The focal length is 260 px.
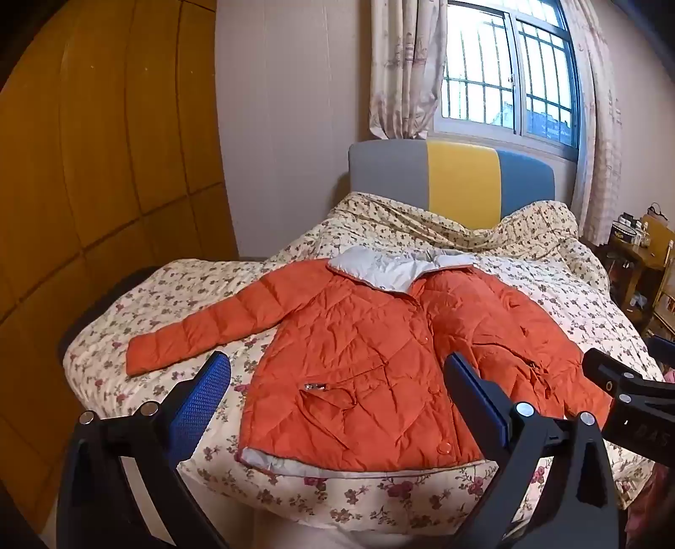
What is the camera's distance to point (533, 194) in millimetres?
1011

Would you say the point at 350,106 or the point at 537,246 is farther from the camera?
the point at 350,106

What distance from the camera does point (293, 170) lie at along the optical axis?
1.55 m

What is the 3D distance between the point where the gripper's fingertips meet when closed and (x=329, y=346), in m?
0.29

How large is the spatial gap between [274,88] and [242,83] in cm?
25.4

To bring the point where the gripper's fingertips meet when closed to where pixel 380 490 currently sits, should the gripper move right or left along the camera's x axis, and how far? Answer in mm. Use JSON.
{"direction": "right", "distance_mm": 51}

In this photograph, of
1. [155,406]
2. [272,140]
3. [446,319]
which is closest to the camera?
[155,406]

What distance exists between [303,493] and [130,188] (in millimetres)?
1356

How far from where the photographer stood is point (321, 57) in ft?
3.65

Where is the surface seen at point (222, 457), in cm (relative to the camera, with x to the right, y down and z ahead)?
(-15.6, 23.7, 26.9)

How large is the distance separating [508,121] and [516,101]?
17.4 centimetres

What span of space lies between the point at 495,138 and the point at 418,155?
2.117 ft

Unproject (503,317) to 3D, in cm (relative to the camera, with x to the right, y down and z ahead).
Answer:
(28.5, 6.1, 38.1)

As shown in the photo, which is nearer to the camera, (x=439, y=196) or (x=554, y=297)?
(x=554, y=297)

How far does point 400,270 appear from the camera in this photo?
622 millimetres

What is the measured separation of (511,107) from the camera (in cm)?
114.8

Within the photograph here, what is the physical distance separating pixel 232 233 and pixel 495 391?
203.6cm

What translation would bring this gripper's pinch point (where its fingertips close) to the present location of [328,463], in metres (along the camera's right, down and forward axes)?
(-0.011, 0.171, 0.114)

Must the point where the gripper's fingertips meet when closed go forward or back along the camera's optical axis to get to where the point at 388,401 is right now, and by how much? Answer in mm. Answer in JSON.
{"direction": "forward", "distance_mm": 184}

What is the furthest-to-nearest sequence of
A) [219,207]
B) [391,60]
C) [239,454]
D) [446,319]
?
[219,207] → [391,60] → [446,319] → [239,454]

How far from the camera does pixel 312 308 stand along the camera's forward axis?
506mm

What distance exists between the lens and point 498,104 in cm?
118.0

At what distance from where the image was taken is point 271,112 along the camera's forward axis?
1.36 meters

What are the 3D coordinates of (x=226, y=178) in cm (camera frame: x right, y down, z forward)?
(-81.3, -75.1, 167.1)

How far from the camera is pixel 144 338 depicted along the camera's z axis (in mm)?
433

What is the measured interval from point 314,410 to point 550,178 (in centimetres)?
153.6
